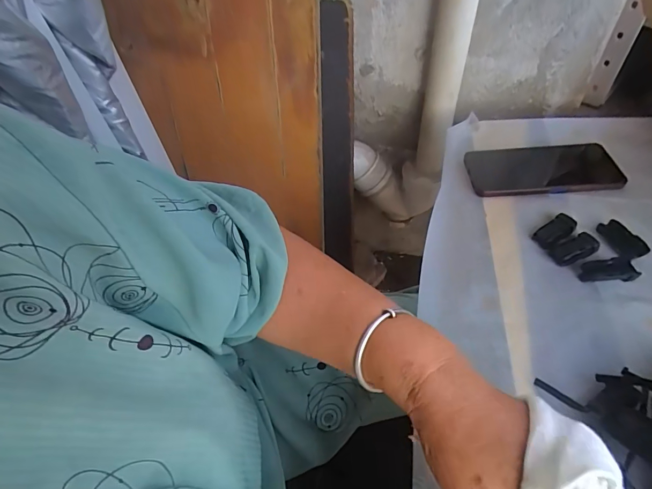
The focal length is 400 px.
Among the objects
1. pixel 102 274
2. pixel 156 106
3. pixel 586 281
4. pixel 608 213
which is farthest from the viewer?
pixel 156 106

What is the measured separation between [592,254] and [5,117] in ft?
1.49

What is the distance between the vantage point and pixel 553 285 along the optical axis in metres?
0.38

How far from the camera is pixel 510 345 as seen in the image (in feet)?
1.13

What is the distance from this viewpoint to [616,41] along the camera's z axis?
557 mm

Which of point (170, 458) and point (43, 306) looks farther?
point (170, 458)

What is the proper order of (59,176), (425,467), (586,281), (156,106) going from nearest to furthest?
(59,176), (425,467), (586,281), (156,106)

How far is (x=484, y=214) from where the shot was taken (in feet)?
1.45

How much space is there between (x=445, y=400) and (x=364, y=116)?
1.893 ft

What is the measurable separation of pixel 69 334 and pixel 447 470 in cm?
19.4

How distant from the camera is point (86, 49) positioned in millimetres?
410

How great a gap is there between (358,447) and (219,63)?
54.9cm

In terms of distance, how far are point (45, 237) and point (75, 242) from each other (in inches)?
0.47

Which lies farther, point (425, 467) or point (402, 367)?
point (425, 467)

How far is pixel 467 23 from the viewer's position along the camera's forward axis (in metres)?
0.51

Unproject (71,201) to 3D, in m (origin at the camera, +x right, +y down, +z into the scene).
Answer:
(-0.114, -0.019, 0.178)

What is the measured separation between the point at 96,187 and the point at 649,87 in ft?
2.47

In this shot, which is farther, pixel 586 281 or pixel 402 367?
pixel 586 281

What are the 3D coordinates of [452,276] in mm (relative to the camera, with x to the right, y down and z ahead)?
(128, 32, 404)

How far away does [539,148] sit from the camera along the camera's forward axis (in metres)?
0.50

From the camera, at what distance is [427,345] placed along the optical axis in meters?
0.24

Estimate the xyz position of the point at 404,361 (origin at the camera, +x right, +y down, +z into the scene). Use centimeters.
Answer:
(4.5, 6.8, 23.2)

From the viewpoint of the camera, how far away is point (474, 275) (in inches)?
15.72
